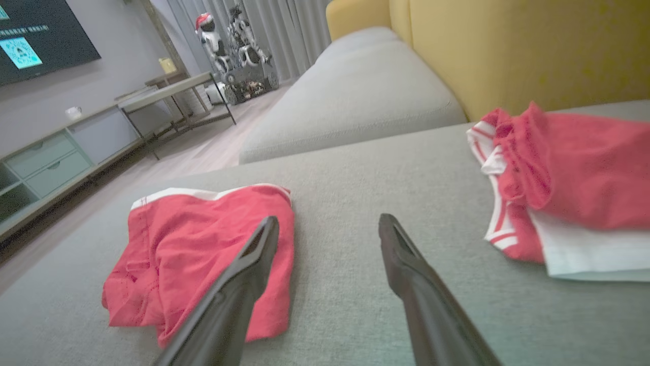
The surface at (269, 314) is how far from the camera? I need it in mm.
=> 164 millimetres
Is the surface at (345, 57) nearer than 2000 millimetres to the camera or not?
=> yes
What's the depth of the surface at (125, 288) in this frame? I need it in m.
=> 0.193 metres
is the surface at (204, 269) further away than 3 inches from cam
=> yes
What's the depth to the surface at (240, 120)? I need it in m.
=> 2.351 metres
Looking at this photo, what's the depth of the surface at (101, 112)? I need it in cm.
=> 198.6 centimetres
